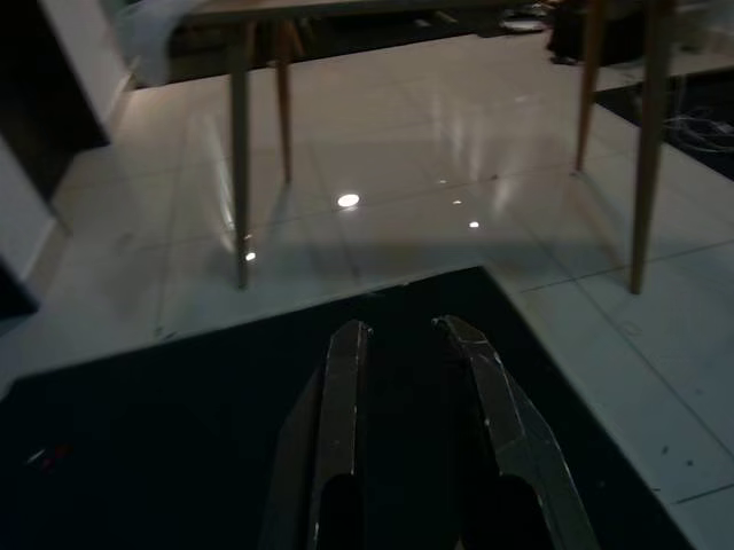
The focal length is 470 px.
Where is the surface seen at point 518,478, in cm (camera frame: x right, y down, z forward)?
(2.1, 2.9, 6.6)

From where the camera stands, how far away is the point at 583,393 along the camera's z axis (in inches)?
39.36

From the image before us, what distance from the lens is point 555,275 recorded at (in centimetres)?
127.6

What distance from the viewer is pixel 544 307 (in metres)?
1.191

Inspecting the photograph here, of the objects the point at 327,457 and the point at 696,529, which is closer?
the point at 327,457

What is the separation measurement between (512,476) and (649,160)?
1.169 metres

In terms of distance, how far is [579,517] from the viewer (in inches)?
2.46

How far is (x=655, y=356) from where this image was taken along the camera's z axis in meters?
1.061

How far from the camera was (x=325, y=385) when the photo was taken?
83 mm

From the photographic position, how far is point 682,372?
102.4cm

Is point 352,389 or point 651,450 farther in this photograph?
point 651,450

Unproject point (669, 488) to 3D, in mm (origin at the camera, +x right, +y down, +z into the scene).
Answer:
(546, 395, 856)

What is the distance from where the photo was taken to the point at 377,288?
1270 millimetres

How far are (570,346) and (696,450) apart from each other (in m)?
0.305

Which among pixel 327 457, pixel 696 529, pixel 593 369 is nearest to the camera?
pixel 327 457

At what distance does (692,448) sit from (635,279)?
43.4 centimetres

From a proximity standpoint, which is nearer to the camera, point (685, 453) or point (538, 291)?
point (685, 453)

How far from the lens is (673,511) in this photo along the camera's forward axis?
0.827 metres

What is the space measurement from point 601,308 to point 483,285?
11.63 inches

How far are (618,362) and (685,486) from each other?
0.896ft

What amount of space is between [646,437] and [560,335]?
0.279 meters

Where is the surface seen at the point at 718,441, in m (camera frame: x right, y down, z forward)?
(0.678, 0.329, 0.913)

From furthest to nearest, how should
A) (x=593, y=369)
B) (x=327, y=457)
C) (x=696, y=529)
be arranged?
(x=593, y=369) > (x=696, y=529) > (x=327, y=457)
